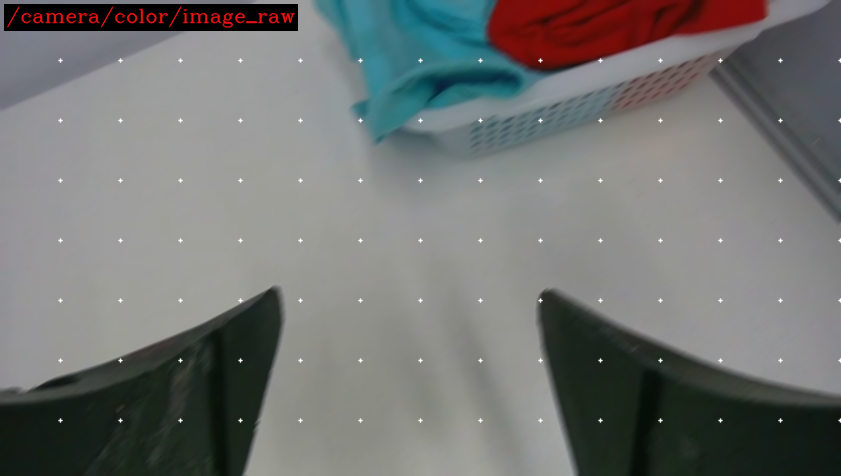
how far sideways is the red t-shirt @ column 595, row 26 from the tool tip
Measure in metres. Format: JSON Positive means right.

{"right_m": 0.117}

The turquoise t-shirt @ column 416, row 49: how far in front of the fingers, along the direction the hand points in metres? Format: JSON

{"value_m": 0.211}

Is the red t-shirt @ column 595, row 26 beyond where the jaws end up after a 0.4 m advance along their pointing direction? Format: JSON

{"value": false}

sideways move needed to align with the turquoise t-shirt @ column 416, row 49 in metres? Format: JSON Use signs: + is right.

{"right_m": 0.001}

